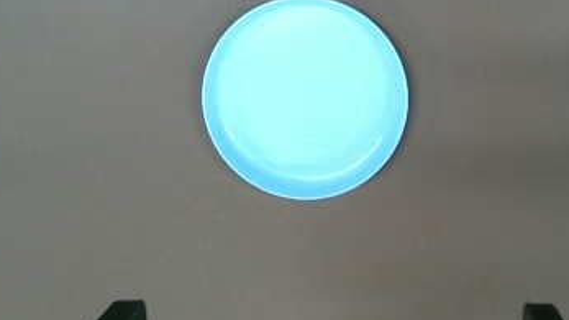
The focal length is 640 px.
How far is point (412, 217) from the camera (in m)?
0.61
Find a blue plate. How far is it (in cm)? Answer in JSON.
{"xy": [305, 91], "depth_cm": 58.9}
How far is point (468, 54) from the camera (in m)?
0.59
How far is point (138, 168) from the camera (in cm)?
60.4
